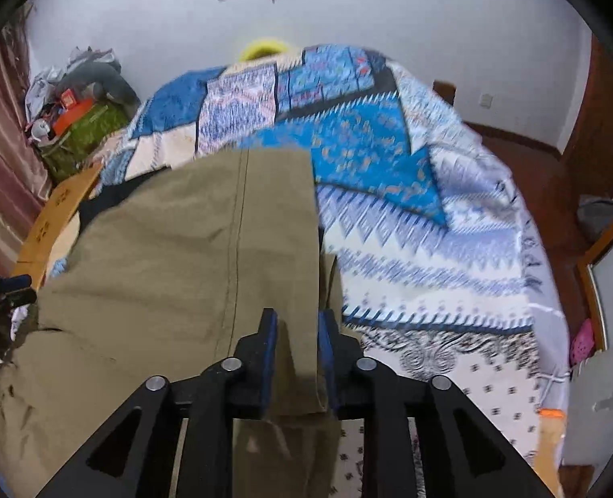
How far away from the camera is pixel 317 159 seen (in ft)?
0.788

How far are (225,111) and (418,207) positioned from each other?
16.59 inches

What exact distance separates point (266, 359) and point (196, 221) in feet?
0.476

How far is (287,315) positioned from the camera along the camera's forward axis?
0.143 meters

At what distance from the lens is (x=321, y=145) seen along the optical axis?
10.00 inches

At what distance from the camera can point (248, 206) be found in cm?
19.6

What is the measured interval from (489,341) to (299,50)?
0.629 meters

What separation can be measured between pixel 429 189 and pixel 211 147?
15.35 inches

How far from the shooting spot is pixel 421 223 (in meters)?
0.226

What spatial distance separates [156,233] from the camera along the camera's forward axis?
0.181 m

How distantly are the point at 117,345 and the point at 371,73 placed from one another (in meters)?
0.507

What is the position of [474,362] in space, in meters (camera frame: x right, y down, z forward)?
(0.140, 0.092, 0.155)

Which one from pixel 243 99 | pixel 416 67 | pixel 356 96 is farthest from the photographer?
pixel 416 67

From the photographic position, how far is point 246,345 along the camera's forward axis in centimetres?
8.8

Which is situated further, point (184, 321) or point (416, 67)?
point (416, 67)

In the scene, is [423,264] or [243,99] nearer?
[423,264]

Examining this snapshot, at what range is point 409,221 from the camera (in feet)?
0.728

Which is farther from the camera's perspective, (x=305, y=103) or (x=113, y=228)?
(x=305, y=103)

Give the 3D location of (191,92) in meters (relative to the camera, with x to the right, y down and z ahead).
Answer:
(-0.267, -0.377, 0.458)

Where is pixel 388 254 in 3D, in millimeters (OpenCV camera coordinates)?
(72, 5, 209)

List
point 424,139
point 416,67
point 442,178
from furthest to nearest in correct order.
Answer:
point 416,67 > point 424,139 > point 442,178

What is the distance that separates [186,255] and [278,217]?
77 mm

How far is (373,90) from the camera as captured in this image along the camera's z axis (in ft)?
1.121
